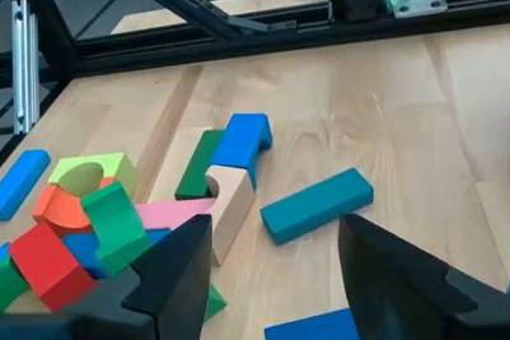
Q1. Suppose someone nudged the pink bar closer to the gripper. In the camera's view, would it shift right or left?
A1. right

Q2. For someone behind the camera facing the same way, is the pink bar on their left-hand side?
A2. yes

